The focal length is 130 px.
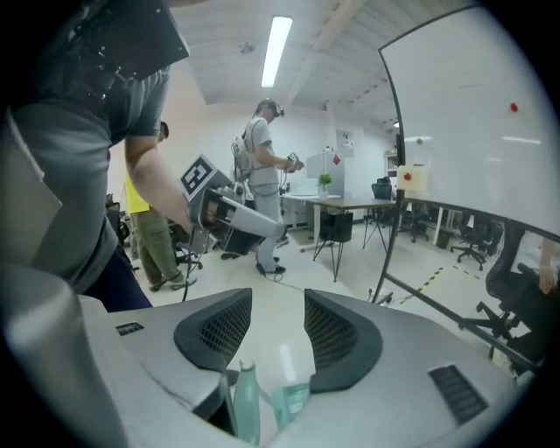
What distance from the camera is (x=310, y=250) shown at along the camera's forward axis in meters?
2.842

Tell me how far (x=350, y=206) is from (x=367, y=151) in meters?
4.752

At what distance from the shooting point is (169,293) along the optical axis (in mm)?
1578

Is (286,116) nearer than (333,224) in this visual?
No

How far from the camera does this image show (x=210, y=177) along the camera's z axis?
0.235 meters

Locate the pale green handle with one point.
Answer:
(247,403)

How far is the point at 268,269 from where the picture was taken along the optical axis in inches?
83.87

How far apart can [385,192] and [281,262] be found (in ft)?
13.646

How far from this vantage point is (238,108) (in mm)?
3356

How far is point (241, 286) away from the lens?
184.1 cm

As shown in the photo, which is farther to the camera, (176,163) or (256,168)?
(176,163)

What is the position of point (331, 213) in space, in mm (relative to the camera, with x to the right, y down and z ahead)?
(1349, -202, 3121)

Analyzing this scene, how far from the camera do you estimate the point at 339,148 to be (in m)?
3.927

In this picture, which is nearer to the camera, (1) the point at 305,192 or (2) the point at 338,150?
(1) the point at 305,192

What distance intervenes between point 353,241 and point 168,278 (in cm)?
399.3

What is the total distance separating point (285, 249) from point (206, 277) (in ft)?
5.770

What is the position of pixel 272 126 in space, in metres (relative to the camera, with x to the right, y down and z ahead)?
(-0.122, -2.958, 3.613)

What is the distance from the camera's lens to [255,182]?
1.717m
